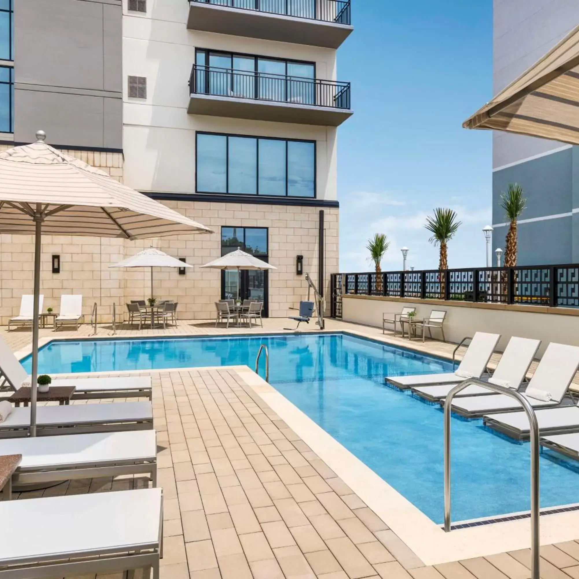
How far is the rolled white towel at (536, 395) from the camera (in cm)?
601.2
